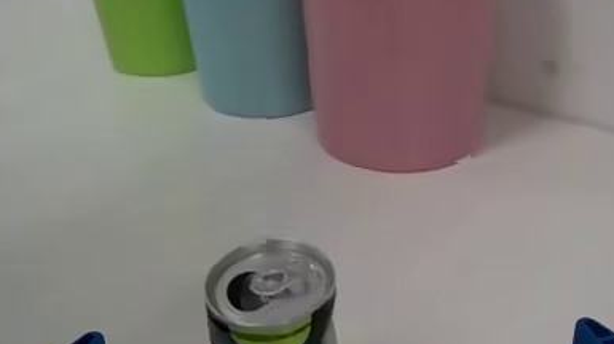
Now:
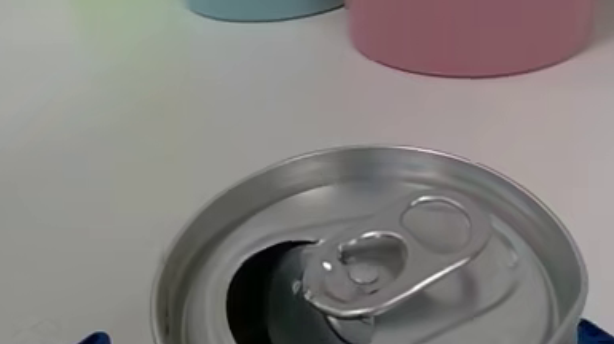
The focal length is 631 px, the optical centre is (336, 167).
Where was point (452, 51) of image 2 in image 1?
[378, 154]
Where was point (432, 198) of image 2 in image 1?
[297, 256]
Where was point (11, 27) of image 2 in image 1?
[76, 109]
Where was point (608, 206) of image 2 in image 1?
[450, 261]
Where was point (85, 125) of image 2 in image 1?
[135, 190]
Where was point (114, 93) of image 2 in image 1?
[153, 168]
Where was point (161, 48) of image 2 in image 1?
[186, 134]
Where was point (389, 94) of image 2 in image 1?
[336, 180]
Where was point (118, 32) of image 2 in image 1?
[155, 119]
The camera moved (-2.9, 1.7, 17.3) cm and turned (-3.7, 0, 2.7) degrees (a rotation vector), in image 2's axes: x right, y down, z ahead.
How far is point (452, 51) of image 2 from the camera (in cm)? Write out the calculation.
In image 1: (378, 154)
Lens distortion: small
With the camera's turn undone = (378, 154) rotated by (3.7, 0, -2.7) degrees = (377, 111)
Shift in x = 377 - 452 = -75 px
Pixels from centre = 377 - 336 = 41 px
Depth = (focal length * move right - pixels from centre * move ahead) / shift = (631 * (-2.9) - 41 * 17.3) / (-75) = (-1829.9 - 709.3) / (-75) = -2539.2 / (-75) = 33.9 cm
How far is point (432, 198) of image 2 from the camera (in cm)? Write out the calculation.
In image 1: (297, 256)
Lens distortion: small
With the camera's turn undone = (297, 256) rotated by (3.7, 0, -2.7) degrees = (301, 216)
Shift in x = 301 - 432 = -131 px
Pixels from centre = 301 - 336 = -35 px
Depth = (focal length * move right - pixels from centre * move ahead) / shift = (631 * (-2.9) - (-35) * 17.3) / (-131) = (-1829.9 - (-605.5)) / (-131) = -1224.4 / (-131) = 9.3 cm
